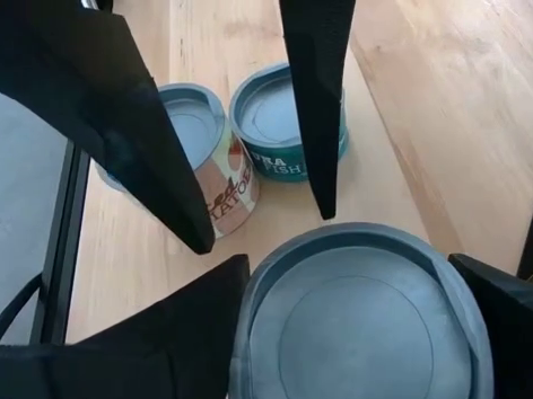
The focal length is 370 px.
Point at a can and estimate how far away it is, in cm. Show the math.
Position in the image: (264, 117)
Edges: (256, 72), (273, 178)
Size in pixels = sqrt((273 - 256)^2 + (178 - 72)^2) = 107 px
True size ≈ 6.4 cm
Depth = focal length * true size / size in pixels = 370 * 6.4 / 107 = 22.1 cm
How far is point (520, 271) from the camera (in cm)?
16.9
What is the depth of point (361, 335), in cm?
8.6
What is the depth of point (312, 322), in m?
0.089
